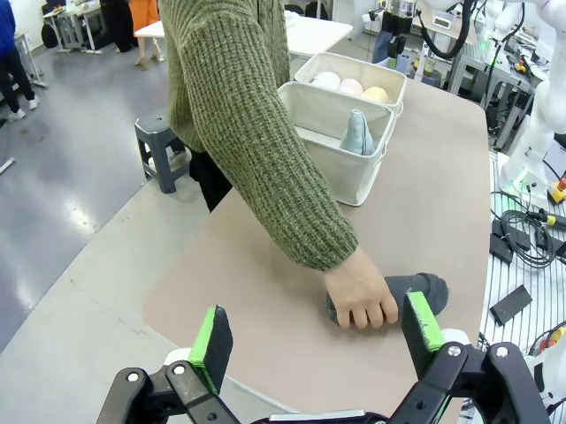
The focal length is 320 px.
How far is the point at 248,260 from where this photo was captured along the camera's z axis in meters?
0.600

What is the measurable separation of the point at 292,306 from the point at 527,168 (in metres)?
0.957

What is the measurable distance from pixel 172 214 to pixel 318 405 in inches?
61.41

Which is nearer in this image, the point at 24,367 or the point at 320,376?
the point at 320,376

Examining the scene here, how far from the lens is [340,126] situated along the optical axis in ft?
2.646

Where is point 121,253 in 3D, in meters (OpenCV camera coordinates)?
(-0.880, 0.209, 1.605)

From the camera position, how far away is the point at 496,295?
2.316 ft

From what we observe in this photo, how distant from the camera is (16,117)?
2.462 m

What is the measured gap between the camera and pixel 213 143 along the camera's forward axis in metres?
0.440

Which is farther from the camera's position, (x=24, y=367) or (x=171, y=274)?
(x=24, y=367)

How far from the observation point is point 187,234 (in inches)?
67.14

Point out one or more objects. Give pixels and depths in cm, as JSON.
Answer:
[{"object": "green knitted sleeve", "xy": [256, 150], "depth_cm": 42.2}]

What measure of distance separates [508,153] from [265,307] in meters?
2.616

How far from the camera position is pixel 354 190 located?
0.655 meters

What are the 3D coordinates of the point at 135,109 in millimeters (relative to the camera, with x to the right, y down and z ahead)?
(-1280, -929, 2508)

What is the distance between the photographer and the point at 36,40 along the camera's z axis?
3587 mm

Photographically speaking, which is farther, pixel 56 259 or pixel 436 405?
pixel 56 259

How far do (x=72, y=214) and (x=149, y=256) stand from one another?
0.699m
